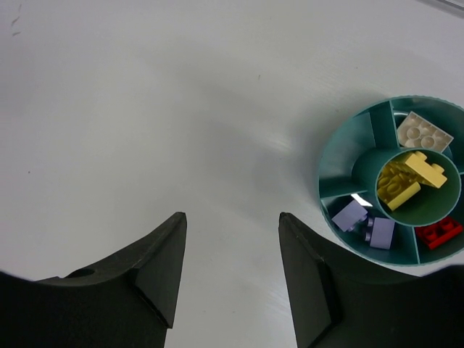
1. Suppose you trimmed away the left half of the picture. Would most of the red lego @ <433, 235> remain? Format: JSON
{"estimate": "yes"}
2. Suppose the yellow lego @ <429, 174> stays put and the gripper edges left from the camera's view. Does the gap between them shrink? Format: JSON
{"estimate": "no"}
